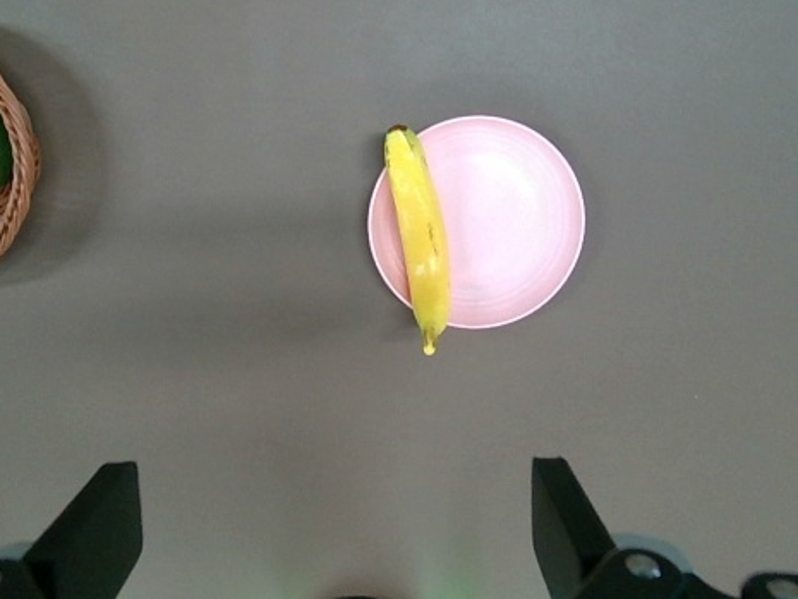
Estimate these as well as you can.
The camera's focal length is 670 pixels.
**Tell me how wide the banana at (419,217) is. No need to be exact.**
4 cm

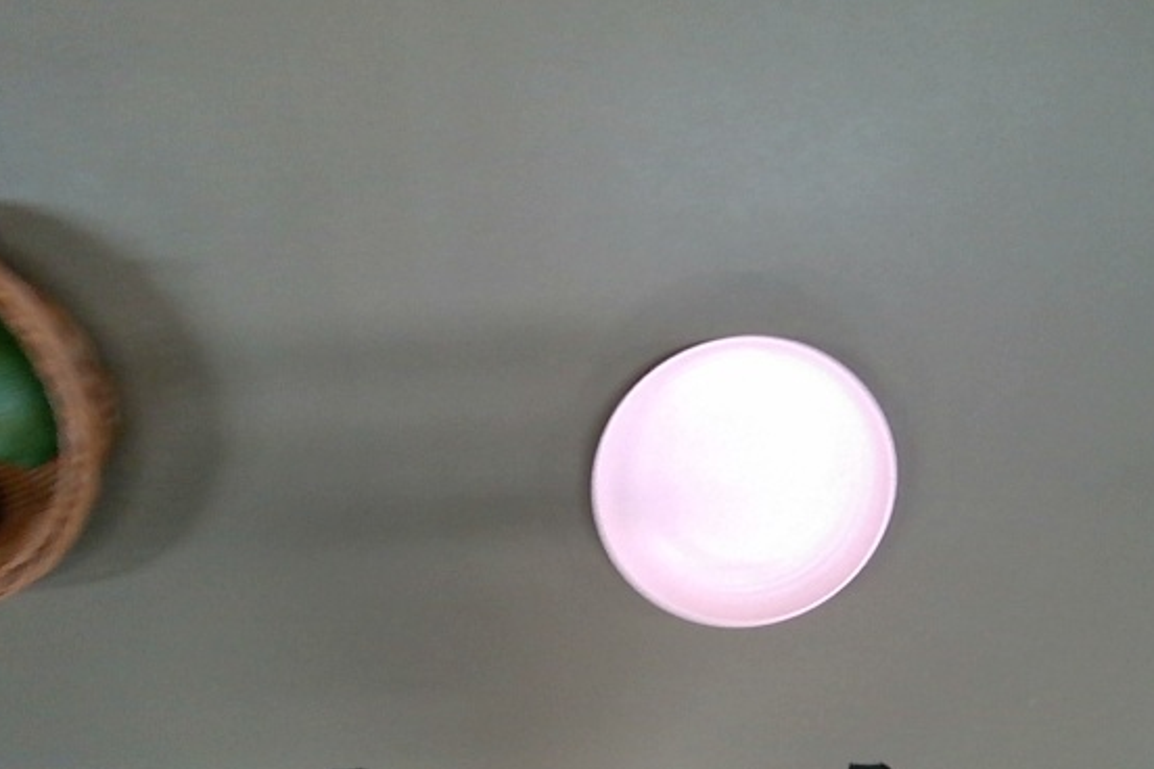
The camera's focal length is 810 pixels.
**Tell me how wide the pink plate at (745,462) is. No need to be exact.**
20 cm

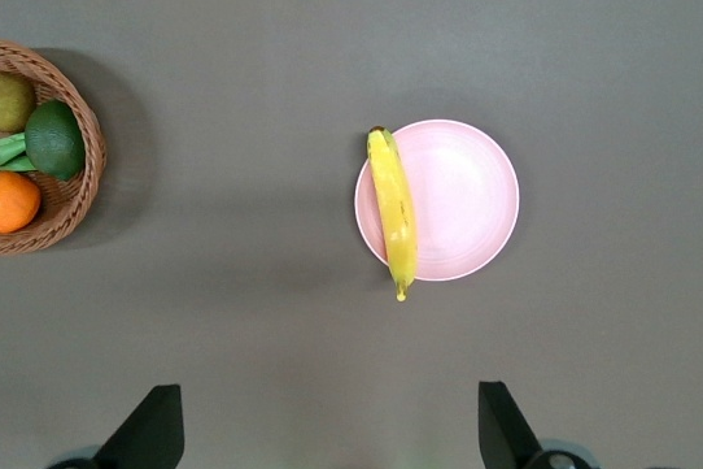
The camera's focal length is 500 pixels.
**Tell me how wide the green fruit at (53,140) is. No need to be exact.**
6 cm

